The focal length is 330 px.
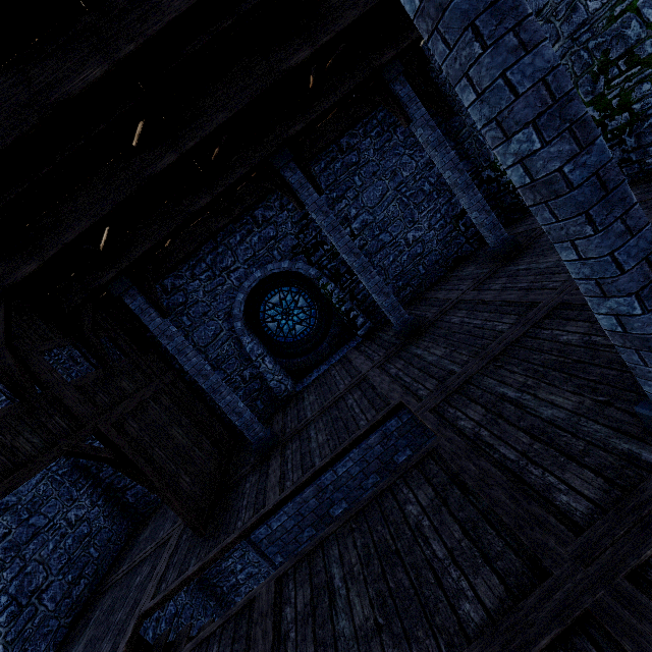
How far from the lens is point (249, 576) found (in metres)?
11.4

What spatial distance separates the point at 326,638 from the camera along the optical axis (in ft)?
10.3

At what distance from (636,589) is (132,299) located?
8620mm

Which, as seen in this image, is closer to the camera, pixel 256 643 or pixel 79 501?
pixel 256 643

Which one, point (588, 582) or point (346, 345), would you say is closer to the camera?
point (588, 582)

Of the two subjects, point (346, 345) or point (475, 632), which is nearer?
point (475, 632)

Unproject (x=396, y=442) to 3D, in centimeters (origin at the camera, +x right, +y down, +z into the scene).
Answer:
(128, 211, 590)

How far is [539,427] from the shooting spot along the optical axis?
138 inches

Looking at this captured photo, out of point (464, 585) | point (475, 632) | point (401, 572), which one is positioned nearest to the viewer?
point (475, 632)

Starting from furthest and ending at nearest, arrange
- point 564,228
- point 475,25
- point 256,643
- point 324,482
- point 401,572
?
point 324,482 > point 256,643 > point 401,572 > point 564,228 > point 475,25

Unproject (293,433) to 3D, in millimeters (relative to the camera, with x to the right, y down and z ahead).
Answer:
(-792, 2653, 8047)

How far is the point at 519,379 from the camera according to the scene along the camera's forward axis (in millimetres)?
4344

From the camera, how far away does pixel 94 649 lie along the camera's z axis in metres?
5.88

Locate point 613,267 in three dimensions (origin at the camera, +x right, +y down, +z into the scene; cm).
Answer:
(177, -36, 200)

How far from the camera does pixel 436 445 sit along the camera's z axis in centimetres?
429

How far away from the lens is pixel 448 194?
1084 centimetres

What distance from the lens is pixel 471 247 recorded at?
11.1m

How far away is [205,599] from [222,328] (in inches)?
355

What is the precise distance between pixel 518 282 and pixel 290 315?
23.8 ft

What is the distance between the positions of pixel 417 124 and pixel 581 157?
23.4 feet

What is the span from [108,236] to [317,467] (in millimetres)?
6101

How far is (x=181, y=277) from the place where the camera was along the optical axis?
10.1 metres

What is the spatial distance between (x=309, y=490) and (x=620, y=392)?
4700 millimetres
